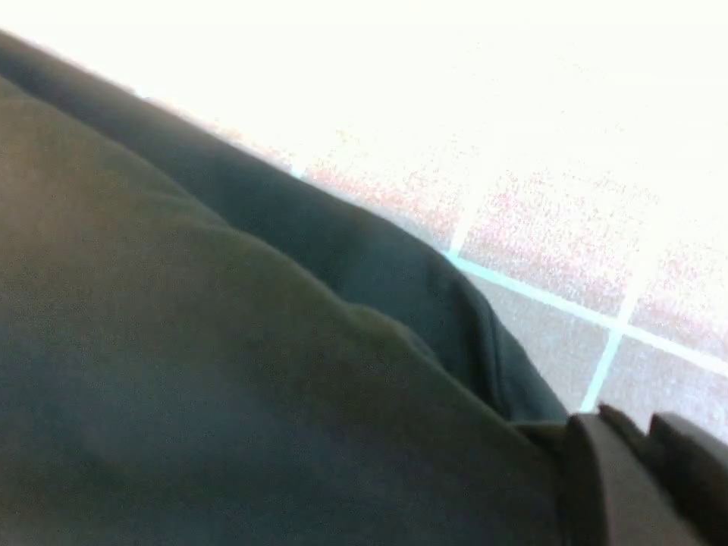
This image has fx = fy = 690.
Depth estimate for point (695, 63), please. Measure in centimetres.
19.0 centimetres
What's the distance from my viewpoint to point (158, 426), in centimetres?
17.5 centimetres
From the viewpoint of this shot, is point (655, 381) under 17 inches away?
Yep
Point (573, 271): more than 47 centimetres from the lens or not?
Nope
